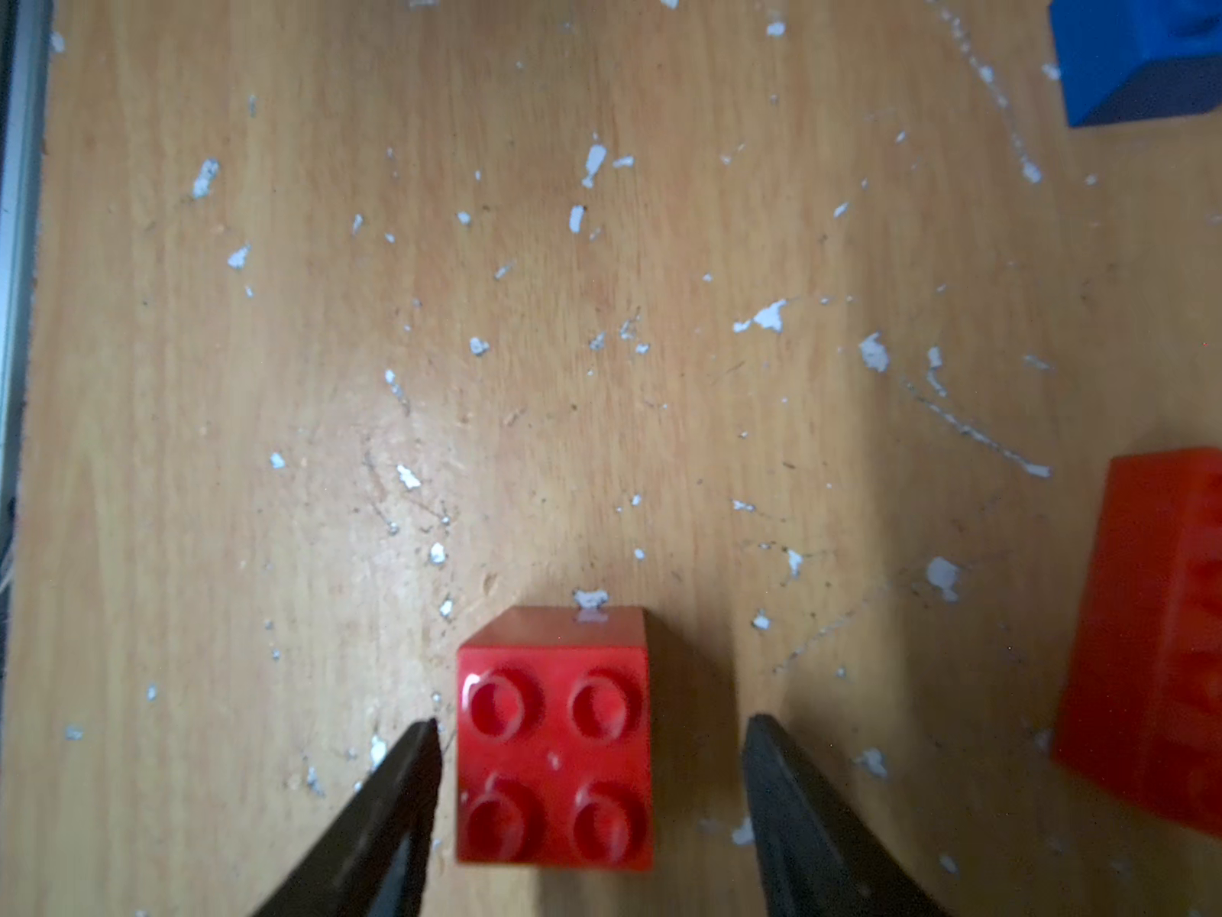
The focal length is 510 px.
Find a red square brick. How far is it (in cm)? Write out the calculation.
Pixel: (554, 756)
Edges: (457, 739), (651, 739)
Apparent span = 651 - 457 = 194 px
True span ≈ 3.0 cm
Depth = focal length · true span / apparent span = 510 · 3.0 / 194 = 7.9 cm
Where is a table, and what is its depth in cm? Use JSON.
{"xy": [311, 398], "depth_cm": 13.2}
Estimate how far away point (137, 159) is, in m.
0.145
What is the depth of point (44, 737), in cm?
12.9
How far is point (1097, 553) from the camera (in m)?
0.111
